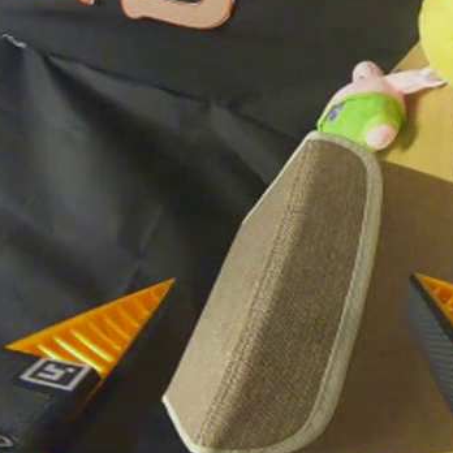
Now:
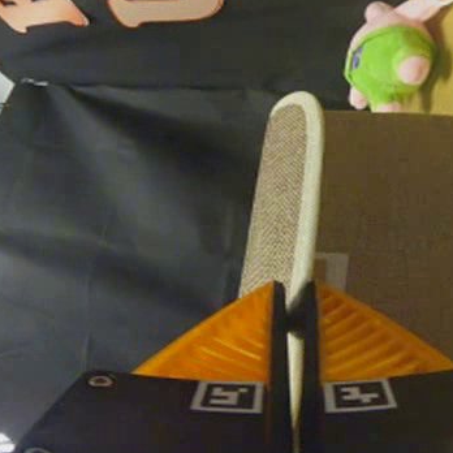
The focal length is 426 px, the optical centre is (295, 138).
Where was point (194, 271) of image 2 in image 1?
[103, 262]
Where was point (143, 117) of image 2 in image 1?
[104, 104]
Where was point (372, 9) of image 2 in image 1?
[362, 69]
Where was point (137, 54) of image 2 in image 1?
[124, 43]
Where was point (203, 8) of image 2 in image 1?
[205, 19]
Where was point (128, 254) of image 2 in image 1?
[47, 230]
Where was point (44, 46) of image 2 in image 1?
[41, 11]
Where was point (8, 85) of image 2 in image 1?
out of view
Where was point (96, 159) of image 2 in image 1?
[46, 130]
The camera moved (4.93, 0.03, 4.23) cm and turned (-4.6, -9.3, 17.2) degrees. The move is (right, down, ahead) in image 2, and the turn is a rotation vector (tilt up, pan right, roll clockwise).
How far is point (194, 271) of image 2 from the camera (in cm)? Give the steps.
In image 1: (103, 262)
Lens distortion: too large to triangulate
Depth ~ 96.9 cm
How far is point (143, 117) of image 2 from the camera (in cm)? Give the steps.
In image 1: (104, 104)
Lens distortion: too large to triangulate
Depth ~ 115.0 cm
